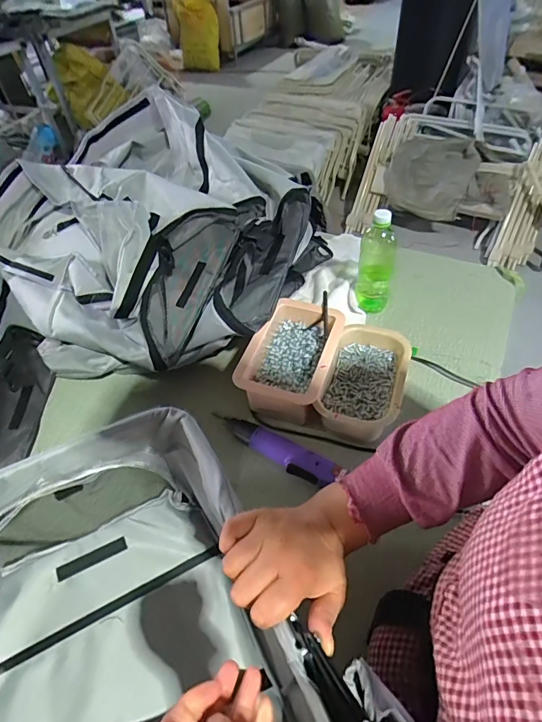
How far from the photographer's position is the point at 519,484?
0.855 feet

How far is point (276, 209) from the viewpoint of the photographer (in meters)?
0.772

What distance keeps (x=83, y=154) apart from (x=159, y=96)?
0.268 meters

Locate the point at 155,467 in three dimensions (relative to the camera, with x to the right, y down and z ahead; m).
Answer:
(-0.145, 0.134, 0.529)

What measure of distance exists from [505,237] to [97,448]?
7.883 feet

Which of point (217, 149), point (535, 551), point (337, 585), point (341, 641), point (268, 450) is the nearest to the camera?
point (535, 551)

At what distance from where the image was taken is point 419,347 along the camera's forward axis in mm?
789

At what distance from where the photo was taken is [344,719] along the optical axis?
0.280 meters

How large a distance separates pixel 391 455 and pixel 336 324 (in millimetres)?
383

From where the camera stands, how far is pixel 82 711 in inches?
18.05

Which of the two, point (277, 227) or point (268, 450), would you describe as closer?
point (268, 450)

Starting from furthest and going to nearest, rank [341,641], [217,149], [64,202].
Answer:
[64,202], [217,149], [341,641]

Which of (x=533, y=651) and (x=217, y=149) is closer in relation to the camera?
(x=533, y=651)

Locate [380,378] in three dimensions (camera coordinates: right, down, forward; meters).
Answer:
(0.185, 0.029, 0.714)

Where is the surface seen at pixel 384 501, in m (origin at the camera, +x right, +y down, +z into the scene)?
(0.102, 0.126, 0.377)

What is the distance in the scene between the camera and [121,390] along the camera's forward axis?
2.599ft

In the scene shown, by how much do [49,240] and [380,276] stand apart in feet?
2.385

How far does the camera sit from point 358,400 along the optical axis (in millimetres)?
692

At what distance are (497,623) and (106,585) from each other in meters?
0.490

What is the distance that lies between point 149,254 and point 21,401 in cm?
36.0

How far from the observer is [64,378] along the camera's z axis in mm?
789

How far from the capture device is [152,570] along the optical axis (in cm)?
55.5

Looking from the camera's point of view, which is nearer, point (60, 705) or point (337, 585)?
point (337, 585)
